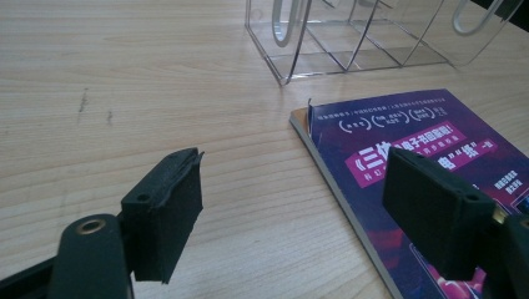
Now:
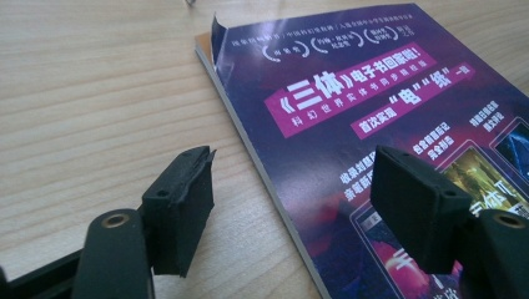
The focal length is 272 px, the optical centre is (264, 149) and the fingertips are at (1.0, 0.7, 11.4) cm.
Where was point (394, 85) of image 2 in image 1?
[434, 153]
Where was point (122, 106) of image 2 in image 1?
[247, 157]
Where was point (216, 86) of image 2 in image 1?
[308, 147]
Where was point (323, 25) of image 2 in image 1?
[379, 106]
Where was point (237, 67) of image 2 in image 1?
[324, 136]
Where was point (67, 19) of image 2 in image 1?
[203, 93]
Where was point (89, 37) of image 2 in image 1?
[218, 107]
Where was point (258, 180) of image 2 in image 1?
[342, 216]
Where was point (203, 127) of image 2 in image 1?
[302, 176]
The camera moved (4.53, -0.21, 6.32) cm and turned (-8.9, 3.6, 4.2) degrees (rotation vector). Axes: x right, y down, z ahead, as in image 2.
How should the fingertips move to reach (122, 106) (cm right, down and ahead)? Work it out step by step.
In image 1: (247, 157)
Lens distortion: small
With the camera's turn undone = (247, 157) rotated by (8.9, -3.6, -4.2) degrees = (229, 116)
Shift in x = 229 - 122 = 107 px
Pixels from centre = 229 - 264 = -35 px
Depth = (focal length · move right - pixels from centre · move ahead) / shift = (272 · 4.53 - (-35) · 6.32) / 107 = (1232.16 - (-221.2)) / 107 = 1453.36 / 107 = 13.6 cm
Right of the camera = (x - centre x) · depth / focal length = (122 - 264) · 13.6 / 272 = -7.1 cm
Down from the camera = (y - centre y) · depth / focal length = (106 - 149) · 13.6 / 272 = -2.1 cm
Offset = (right, down, depth) - fingertips = (-7.1, -2.1, 13.6) - (1.0, 0.7, 11.4) = (-8.1, -2.8, 2.2) cm
If I closed now, would that point be between the fingertips? no
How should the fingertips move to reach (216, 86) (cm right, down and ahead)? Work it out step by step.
In image 1: (308, 147)
Lens distortion: small
With the camera's turn undone = (308, 147) rotated by (8.9, -3.6, -4.2) degrees = (289, 102)
Shift in x = 289 - 216 = 73 px
Pixels from centre = 289 - 264 = 25 px
Depth = (focal length · move right - pixels from centre · move ahead) / shift = (272 · 4.53 - 25 · 6.32) / 73 = (1232.16 - 158) / 73 = 1074.16 / 73 = 14.7 cm
Right of the camera = (x - centre x) · depth / focal length = (216 - 264) · 14.7 / 272 = -2.6 cm
Down from the camera = (y - centre y) · depth / focal length = (86 - 149) · 14.7 / 272 = -3.4 cm
Offset = (right, down, depth) - fingertips = (-2.6, -3.4, 14.7) - (1.0, 0.7, 11.4) = (-3.6, -4.1, 3.3) cm
If I closed now, would that point be between the fingertips? no
